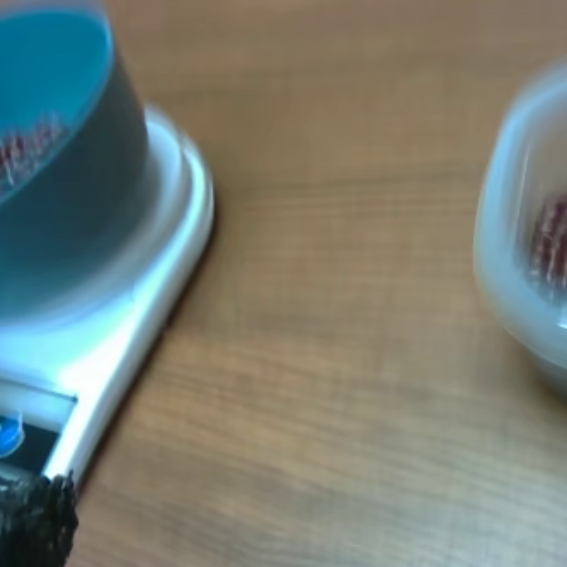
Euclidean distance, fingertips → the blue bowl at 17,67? 0.293 metres away.
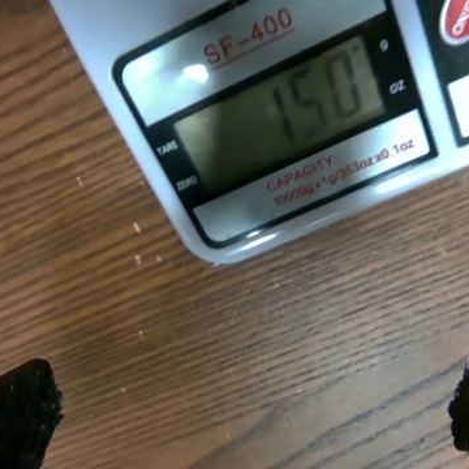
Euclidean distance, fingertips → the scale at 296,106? 0.069 metres away.
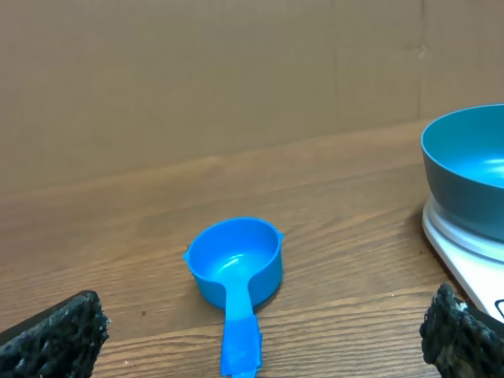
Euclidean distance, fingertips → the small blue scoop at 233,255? 0.269 metres away.
